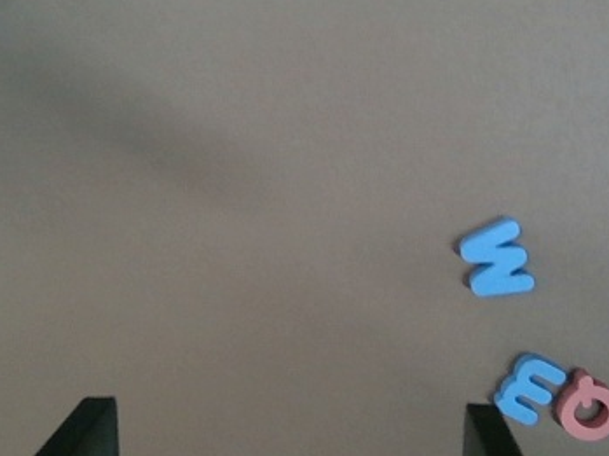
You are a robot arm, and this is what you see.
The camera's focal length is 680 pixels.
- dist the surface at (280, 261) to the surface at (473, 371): 4.7 inches
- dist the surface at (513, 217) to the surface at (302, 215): 4.2 inches
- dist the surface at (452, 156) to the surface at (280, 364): 5.7 inches
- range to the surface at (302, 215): 13.7 inches
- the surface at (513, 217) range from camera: 13.4 inches
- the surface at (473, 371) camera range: 14.3 inches
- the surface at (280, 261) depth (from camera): 14.0 inches
